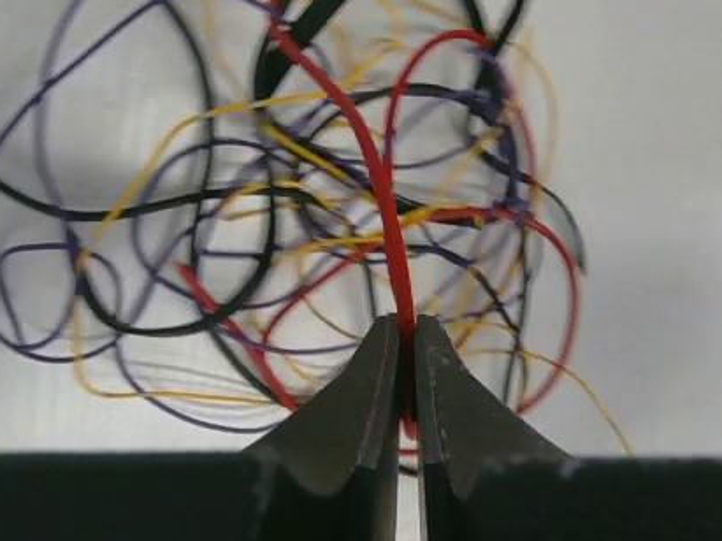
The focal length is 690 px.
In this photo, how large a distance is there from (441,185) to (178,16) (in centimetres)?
11.5

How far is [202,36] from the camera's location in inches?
8.76

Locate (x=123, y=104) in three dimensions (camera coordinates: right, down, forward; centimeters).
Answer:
(-7.3, -5.1, 21.8)

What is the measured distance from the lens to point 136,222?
228 mm

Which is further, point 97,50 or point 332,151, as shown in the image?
point 332,151

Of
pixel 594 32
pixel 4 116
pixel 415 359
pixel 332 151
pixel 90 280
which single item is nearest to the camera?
pixel 415 359

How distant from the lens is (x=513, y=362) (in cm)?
31.2

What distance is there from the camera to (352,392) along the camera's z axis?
0.325ft

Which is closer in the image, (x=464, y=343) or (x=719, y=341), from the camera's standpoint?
(x=464, y=343)

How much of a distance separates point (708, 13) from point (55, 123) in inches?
11.45

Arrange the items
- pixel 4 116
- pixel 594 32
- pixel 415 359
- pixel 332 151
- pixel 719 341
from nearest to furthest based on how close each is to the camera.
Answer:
pixel 415 359 → pixel 4 116 → pixel 332 151 → pixel 594 32 → pixel 719 341

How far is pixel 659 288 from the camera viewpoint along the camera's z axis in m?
0.345

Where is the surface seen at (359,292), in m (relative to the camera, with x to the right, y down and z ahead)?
(0.000, 0.008, 0.268)

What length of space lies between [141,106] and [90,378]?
90mm

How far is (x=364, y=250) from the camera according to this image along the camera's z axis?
262mm

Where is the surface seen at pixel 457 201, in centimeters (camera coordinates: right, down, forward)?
(4.0, -2.8, 27.8)

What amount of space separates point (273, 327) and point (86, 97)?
98 millimetres

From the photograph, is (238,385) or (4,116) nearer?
(4,116)

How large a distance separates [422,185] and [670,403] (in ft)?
0.682

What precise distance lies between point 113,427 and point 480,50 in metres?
0.191

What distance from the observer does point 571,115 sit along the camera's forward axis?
0.294 meters

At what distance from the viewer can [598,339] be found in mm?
333

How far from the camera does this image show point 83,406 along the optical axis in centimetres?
23.5
